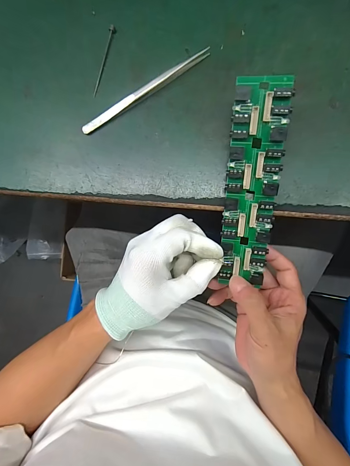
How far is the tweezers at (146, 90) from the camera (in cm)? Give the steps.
Opposite edges: (82, 131), (209, 49)
Real span across the view ~ 14.1 cm
Span in the image = sqrt((209 - 82)**2 + (131 - 49)**2) = 151 px
Focal length ~ 260 px
Distance = focal length * real span / span in the image = 260 * 14.1 / 151 = 24.3 cm
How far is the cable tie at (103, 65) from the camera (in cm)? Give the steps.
Opposite edges: (112, 24), (95, 96)
Real span across the view ~ 7.1 cm
Span in the image = sqrt((112 - 95)**2 + (96 - 24)**2) = 74 px
Distance = focal length * real span / span in the image = 260 * 7.1 / 74 = 24.9 cm
